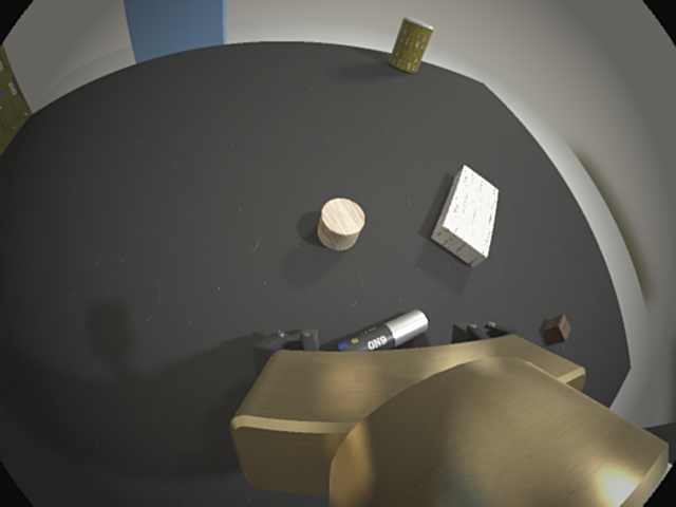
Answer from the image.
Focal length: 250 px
> How do I get my jaws over to the cylinder at (340, 224)? Need all three directions.
left by 32 mm / up by 81 mm / forward by 23 mm
> How do I get my jaws over to the battery? Need all three directions.
left by 1 mm / up by 7 mm / back by 1 mm
> How do I get my jaws over to the cube at (557, 330)? Need all three directions.
right by 200 mm / down by 21 mm / forward by 24 mm
